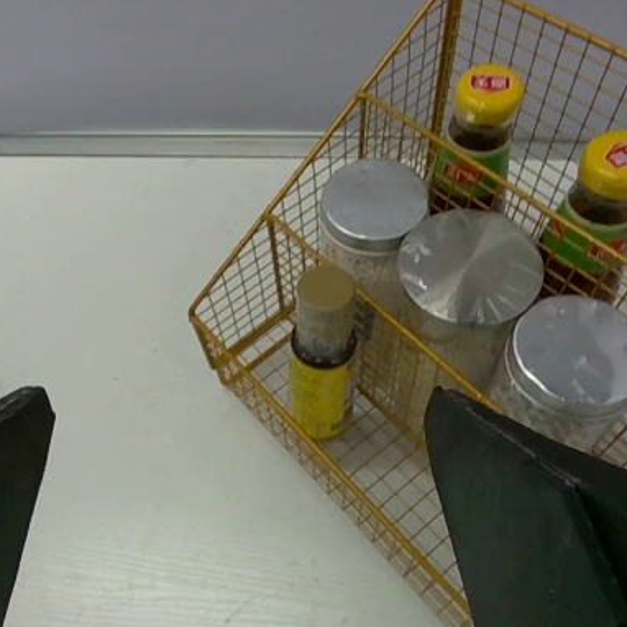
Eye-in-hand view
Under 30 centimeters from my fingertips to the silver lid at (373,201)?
Yes.
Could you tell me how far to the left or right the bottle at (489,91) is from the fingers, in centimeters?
12.4 centimeters right.
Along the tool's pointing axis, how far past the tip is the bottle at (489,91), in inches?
Approx. 8.1 inches.
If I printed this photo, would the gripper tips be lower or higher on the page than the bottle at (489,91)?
Lower.
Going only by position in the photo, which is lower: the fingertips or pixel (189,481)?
Pixel (189,481).
